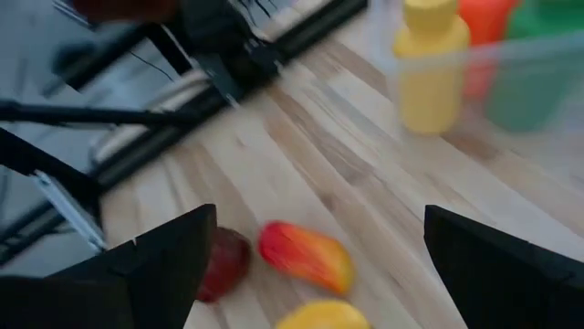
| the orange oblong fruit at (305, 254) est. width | 5 cm. |
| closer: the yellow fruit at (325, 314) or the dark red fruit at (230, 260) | The yellow fruit. |
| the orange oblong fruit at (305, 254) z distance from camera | 31 cm. |
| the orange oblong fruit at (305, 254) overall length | 11 cm. |
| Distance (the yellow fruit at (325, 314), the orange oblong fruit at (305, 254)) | 6 cm. |
